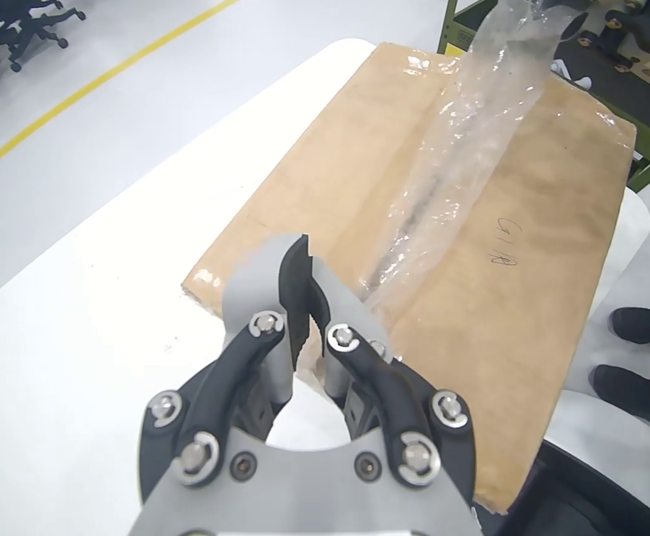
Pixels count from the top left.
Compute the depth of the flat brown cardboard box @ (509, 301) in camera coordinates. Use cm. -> 18.5 cm
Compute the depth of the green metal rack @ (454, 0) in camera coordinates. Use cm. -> 72.5 cm
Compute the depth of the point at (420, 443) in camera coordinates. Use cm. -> 6.3 cm
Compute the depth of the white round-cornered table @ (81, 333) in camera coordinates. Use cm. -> 37.6 cm
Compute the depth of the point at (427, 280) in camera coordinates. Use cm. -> 19.5 cm
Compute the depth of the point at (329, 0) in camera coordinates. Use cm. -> 171.7 cm
